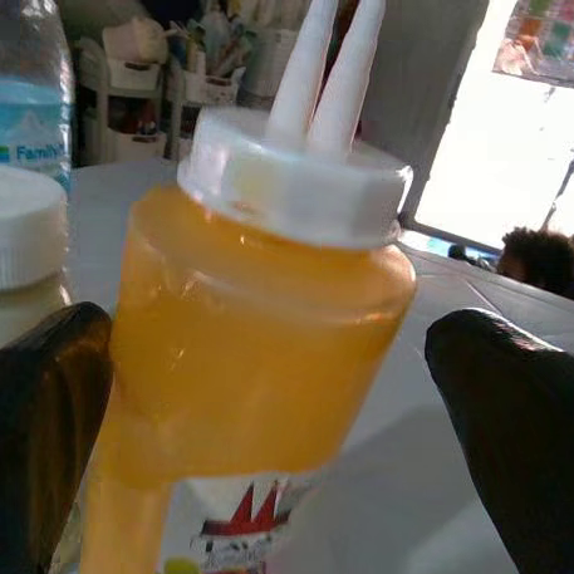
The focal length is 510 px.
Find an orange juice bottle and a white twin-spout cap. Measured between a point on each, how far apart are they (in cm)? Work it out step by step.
Orange juice bottle: at (268, 283), depth ≈ 7.7 cm
White twin-spout cap: at (287, 172), depth ≈ 7.2 cm
Offset in the image plane ≈ 1.6 cm
Depth offset = 7.7 - 7.2 = 0.5 cm
Straight-line distance = √(offset in the image plane² + depth offset²) = √(1.6² + 0.5²) = 1.7 cm
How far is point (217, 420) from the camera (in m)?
0.09
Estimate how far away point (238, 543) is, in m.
0.11
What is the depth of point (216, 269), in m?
0.08
